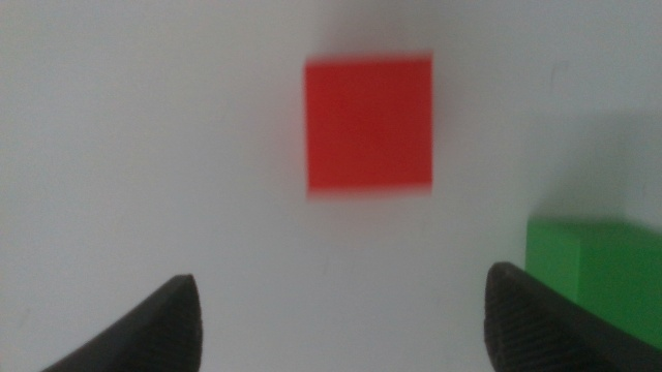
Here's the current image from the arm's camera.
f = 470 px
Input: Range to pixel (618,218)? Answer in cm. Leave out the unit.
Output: 23.6
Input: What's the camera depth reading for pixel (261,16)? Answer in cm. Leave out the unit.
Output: 22.5
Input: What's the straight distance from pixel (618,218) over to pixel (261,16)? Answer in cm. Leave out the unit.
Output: 20.3
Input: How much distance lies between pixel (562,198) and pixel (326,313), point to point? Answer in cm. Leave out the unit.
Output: 13.1
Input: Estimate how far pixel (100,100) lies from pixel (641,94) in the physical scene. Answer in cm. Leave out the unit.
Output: 26.4
